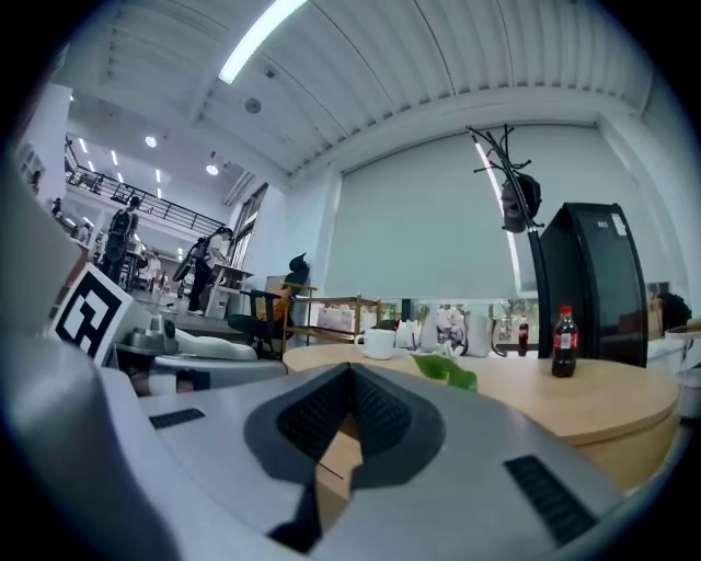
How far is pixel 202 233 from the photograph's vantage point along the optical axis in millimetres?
5658

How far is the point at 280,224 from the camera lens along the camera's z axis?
2561mm

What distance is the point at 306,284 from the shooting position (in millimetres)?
1763

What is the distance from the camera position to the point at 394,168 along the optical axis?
1.727 metres

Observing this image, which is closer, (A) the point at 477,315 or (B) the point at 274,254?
(A) the point at 477,315

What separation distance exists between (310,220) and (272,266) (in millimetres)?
938

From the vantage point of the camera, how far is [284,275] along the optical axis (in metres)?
2.080

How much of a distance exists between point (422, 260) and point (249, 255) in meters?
3.363

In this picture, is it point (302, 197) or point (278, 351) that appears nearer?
point (278, 351)

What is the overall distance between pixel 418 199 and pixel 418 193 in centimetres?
8.3

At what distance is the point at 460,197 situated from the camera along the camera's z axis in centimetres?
122.5

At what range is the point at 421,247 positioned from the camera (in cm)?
135.3

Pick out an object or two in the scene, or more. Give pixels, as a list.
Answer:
- tabletop [590,404]

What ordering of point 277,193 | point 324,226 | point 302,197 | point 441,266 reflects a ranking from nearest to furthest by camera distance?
point 441,266, point 324,226, point 302,197, point 277,193

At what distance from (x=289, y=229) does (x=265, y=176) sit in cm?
119.8

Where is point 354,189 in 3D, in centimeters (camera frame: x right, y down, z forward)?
(1.0, -122.8, 202.5)

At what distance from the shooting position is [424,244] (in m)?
1.342

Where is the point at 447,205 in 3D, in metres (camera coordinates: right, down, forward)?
(0.839, -0.680, 1.285)
